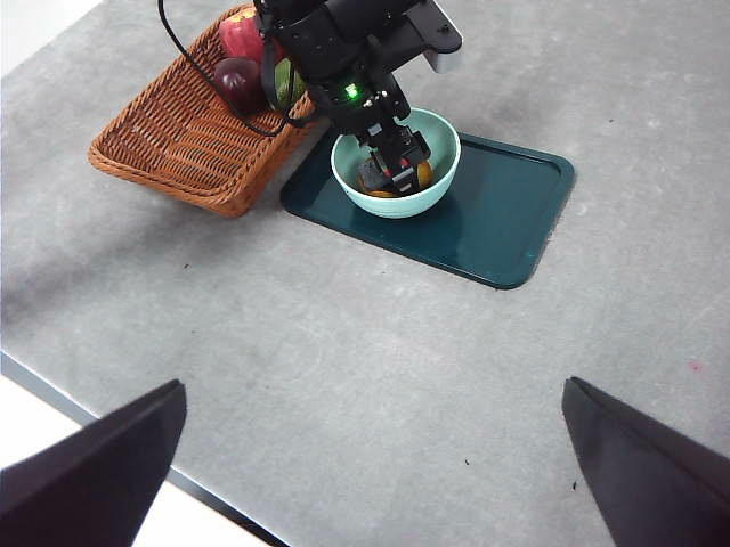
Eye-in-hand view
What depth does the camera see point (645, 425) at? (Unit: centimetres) I'd estimate 9.6 centimetres.
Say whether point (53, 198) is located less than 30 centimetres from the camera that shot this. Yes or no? no
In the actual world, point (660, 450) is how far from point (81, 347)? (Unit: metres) Roughly 0.500 metres in a straight line.
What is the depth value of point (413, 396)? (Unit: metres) I'd estimate 0.408 metres.
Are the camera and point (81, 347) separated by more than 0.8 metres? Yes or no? no
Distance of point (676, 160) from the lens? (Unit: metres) Depth: 0.501 metres.
